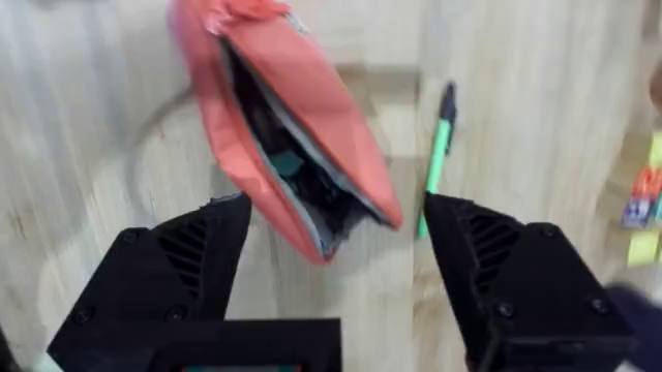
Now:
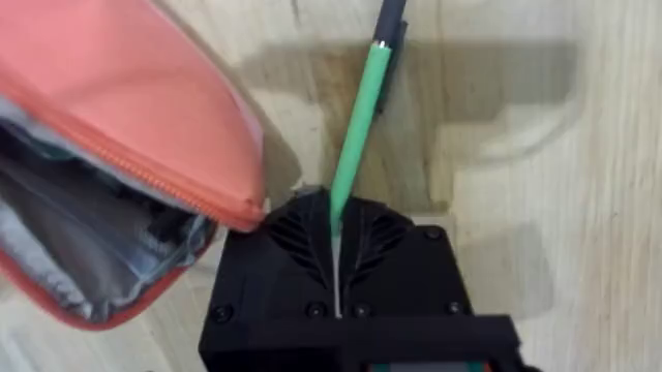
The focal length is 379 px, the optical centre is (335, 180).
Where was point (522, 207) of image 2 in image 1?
hidden
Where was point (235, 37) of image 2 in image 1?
[378, 116]
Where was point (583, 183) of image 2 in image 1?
[540, 217]
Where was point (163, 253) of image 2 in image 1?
[337, 233]
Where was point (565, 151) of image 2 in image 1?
[533, 198]
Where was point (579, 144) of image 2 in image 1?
[541, 195]
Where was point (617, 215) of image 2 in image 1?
hidden
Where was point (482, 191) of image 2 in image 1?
hidden
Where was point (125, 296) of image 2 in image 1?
[328, 253]
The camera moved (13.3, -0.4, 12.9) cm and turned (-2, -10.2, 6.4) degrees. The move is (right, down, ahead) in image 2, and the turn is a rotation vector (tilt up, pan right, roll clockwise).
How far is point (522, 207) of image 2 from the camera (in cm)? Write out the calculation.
Match in image 1: hidden, so can't triangulate
Depth: about 21.2 cm
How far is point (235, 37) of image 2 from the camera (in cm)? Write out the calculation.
Match in image 1: (378, 116)
Lens distortion: small
With the camera's turn undone = (378, 116) rotated by (2, 10.2, -6.4) degrees = (440, 91)
Parallax in x = 440 - 235 = 205 px
Pixels from centre = 440 - 335 = 105 px
Depth = (focal length * move right - pixels from centre * move ahead) / parallax = (379 * 13.3 - 105 * 12.9) / 205 = (5040.7 - 1354.5) / 205 = 3686.2 / 205 = 18.0 cm
